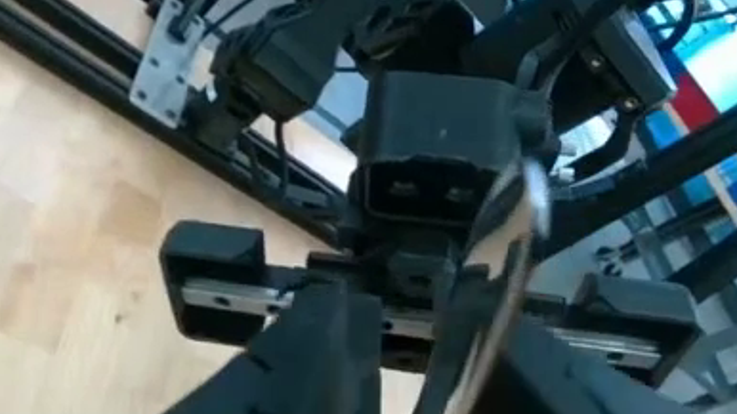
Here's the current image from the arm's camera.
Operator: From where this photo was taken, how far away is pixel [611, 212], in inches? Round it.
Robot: Approximately 26 inches
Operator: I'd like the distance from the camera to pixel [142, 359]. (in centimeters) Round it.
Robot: Approximately 42 centimeters
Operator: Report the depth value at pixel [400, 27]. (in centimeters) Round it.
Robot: Approximately 32 centimeters
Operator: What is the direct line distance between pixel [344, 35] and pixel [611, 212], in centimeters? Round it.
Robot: Approximately 34 centimeters
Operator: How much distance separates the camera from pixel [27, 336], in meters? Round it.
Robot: Approximately 0.37 meters
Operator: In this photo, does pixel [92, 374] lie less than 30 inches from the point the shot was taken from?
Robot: Yes
